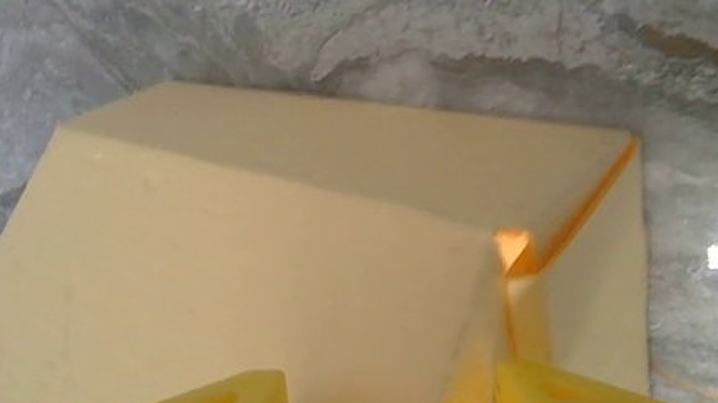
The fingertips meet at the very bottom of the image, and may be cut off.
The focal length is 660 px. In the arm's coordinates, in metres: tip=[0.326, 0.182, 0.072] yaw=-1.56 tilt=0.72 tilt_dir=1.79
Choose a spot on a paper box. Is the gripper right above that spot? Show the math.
Paper box: pixel (205, 234)
Where the gripper would land: (391, 395)
Offset right in the picture ≈ -0.052 m
Offset up in the picture ≈ -0.002 m
Picture right, in the arm's axes = (cos(yaw), sin(yaw)) = (cos(-1.56), sin(-1.56)) = (0.011, -1.000)
Picture up, in the arm's axes = (-sin(yaw), cos(yaw)) = (1.000, 0.011)
Move = offset right · picture right + offset up · picture up = -0.052 · (0.011, -1.000) + (-0.002) · (1.000, 0.011) = (-0.003, 0.052) m
Target = tip + move = (0.326, 0.182) + (-0.003, 0.052) = (0.323, 0.234) m
Length of the move = √((-0.003)² + 0.052²) = 0.052 m
Lined up (within 0.02 m)? 0.052 ≥ 0.02, so no
